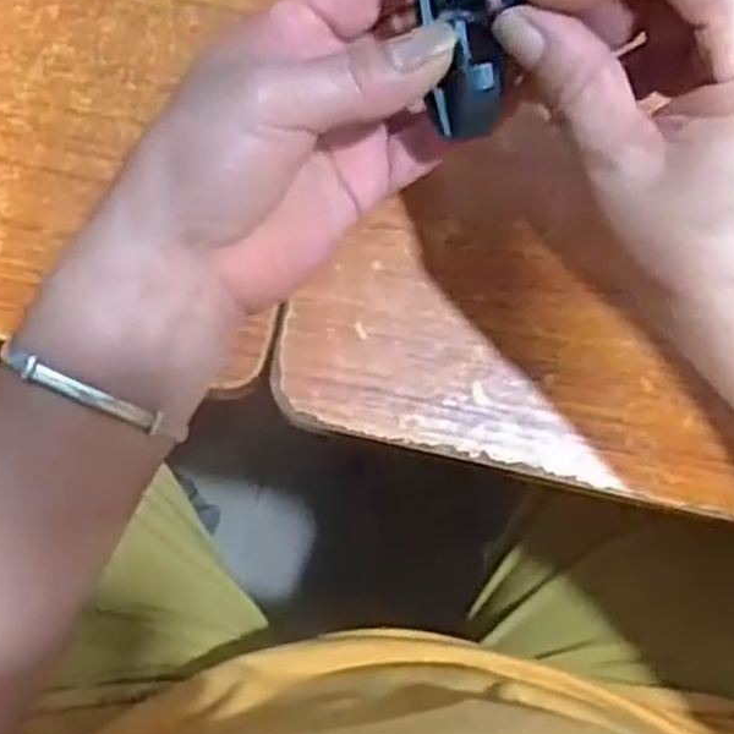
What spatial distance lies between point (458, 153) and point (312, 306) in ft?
0.28

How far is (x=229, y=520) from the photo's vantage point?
942mm

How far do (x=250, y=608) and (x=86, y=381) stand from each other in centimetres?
26.4

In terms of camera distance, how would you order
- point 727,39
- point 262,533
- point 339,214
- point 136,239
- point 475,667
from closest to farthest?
point 727,39, point 136,239, point 339,214, point 475,667, point 262,533

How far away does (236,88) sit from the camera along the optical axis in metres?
0.28

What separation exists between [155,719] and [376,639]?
112 mm

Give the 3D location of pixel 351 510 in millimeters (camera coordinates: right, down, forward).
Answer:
(-16, 143, 960)

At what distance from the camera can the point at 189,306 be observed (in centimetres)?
29.8

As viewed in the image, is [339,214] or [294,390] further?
[294,390]

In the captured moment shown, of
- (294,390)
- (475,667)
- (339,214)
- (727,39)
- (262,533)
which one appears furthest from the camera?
(262,533)

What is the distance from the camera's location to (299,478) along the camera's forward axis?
95.5cm

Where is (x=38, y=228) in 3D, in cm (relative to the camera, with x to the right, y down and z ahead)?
(-13.5, -5.7, 38.4)

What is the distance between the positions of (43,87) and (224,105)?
153mm

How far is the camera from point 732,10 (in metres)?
0.25

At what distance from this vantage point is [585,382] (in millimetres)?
384

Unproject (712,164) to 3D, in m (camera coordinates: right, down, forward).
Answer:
(0.089, -0.052, 0.257)

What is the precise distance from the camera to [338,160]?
0.33 metres

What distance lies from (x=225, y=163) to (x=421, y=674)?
245mm

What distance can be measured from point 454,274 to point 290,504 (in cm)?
60.3

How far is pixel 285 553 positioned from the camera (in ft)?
3.13

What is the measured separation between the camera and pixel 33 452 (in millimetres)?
286

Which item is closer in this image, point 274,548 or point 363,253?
point 363,253
